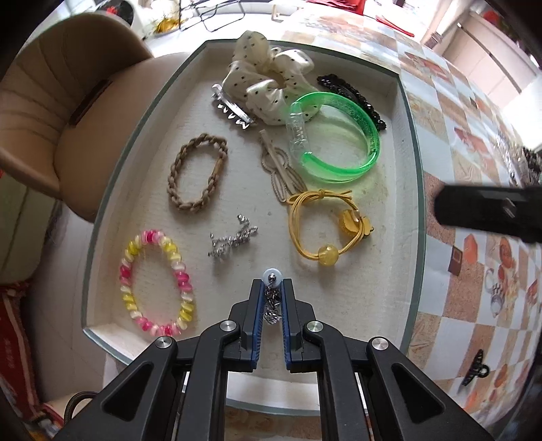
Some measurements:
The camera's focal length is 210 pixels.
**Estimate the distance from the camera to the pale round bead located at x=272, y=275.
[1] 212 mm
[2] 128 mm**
[2] 128 mm

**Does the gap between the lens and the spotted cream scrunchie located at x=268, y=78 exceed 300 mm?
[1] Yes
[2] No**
[2] No

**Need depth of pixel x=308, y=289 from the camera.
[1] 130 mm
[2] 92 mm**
[1] 130 mm

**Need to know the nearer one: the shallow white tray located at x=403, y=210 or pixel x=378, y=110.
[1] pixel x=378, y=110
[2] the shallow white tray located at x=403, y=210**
[2] the shallow white tray located at x=403, y=210

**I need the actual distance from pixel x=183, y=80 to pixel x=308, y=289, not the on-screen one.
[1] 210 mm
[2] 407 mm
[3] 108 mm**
[1] 210 mm

